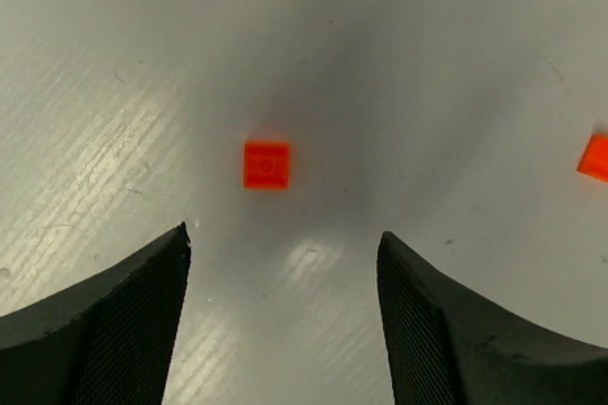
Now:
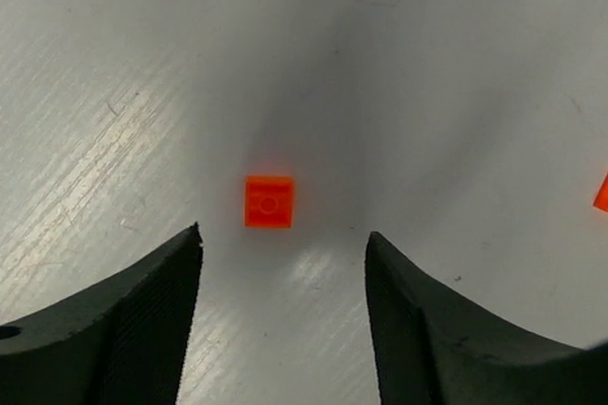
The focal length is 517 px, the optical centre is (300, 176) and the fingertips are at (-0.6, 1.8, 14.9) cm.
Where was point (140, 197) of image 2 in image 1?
[144, 161]
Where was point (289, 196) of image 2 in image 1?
[286, 159]
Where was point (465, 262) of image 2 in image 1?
[458, 230]
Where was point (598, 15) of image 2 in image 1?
[585, 2]
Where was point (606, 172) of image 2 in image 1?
[588, 138]
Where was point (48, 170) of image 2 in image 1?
[57, 135]
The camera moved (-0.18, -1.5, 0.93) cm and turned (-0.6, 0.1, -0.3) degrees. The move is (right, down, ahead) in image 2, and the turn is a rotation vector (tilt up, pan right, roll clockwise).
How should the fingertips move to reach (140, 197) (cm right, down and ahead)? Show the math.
Same point in image 1: (144, 161)
Lens distortion: small
Without the rotation = (144, 161) rotated by (0.6, -0.1, 0.3) degrees = (143, 155)
Shift in y = 155 - 197 = -42 px
Pixels from centre = 155 - 176 = -21 px
Depth = (focal length * move down - pixels from centre * move ahead) / shift = (517 * (-1.5) - (-21) * 0.93) / (-42) = (-775.5 - (-19.53)) / (-42) = -755.97 / (-42) = 18.0 cm
Right of the camera = (x - centre x) * depth / focal length = (140 - 300) * 18.0 / 517 = -5.6 cm
Down from the camera = (y - centre y) * depth / focal length = (197 - 176) * 18.0 / 517 = 0.7 cm
Offset = (right, down, depth) - fingertips = (-5.6, 0.7, 18.0) - (-0.6, 1.8, 14.9) = (-5.0, -1.1, 3.1) cm
Is that point where the fingertips would close? no
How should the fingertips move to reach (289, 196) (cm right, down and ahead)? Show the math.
Same point in image 1: (286, 159)
Lens distortion: small
Without the rotation = (286, 159) rotated by (0.6, -0.1, 0.3) degrees = (285, 154)
Shift in y = 154 - 196 = -42 px
Pixels from centre = 154 - 176 = -22 px
Depth = (focal length * move down - pixels from centre * move ahead) / shift = (517 * (-1.5) - (-22) * 0.93) / (-42) = (-775.5 - (-20.46)) / (-42) = -755.04 / (-42) = 18.0 cm
Right of the camera = (x - centre x) * depth / focal length = (289 - 300) * 18.0 / 517 = -0.4 cm
Down from the camera = (y - centre y) * depth / focal length = (196 - 176) * 18.0 / 517 = 0.7 cm
Offset = (right, down, depth) - fingertips = (-0.4, 0.7, 18.0) - (-0.6, 1.8, 14.9) = (0.2, -1.1, 3.1) cm
Is that point where the fingertips would close? no
